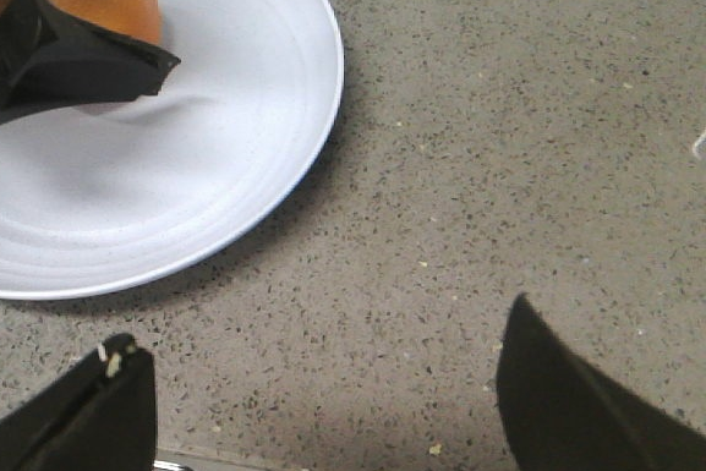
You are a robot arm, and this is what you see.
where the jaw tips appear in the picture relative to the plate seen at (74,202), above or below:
Below
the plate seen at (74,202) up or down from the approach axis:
Down
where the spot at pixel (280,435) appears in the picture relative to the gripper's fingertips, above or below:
Below
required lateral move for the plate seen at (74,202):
Left
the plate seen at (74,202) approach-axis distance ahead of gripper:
150 mm
